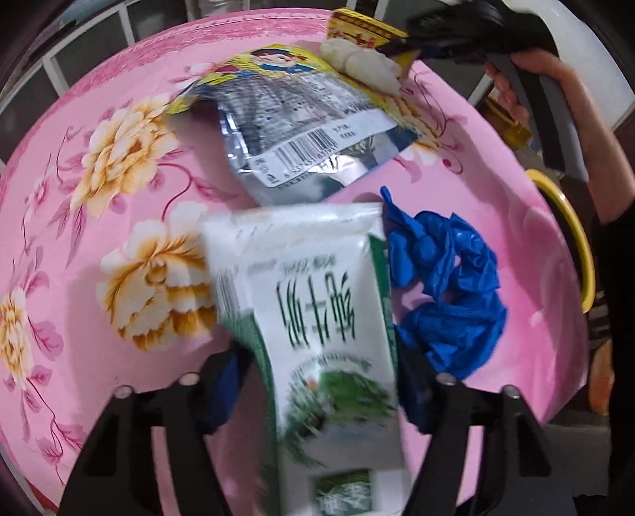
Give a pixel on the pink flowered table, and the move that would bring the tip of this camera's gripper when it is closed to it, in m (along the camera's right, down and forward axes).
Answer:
(118,337), offset (-0.113, 0.004, -0.030)

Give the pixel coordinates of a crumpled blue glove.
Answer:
(448, 286)

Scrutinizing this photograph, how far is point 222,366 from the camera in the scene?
80 mm

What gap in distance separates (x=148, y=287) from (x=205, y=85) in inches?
5.24

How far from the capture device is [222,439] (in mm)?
97

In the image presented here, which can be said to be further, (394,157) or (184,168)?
(394,157)

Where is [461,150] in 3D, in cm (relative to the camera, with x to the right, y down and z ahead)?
(13.9, -11.6, 18.6)

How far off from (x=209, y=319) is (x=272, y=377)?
5.3cm

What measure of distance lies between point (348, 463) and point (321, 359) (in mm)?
42

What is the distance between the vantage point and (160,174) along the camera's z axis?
0.446ft

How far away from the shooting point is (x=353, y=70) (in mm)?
167

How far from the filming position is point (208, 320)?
0.113 metres

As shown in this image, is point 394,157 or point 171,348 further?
point 394,157

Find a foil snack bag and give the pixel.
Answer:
[301, 118]

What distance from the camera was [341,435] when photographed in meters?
0.073

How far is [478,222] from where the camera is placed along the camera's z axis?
15.8cm

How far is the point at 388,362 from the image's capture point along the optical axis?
8.3 cm

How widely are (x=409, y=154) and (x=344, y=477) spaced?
0.207m

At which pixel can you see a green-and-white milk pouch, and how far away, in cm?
(317, 317), 8.7 cm

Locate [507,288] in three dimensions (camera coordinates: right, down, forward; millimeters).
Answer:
(140, 13, 141)

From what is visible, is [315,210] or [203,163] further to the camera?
[203,163]
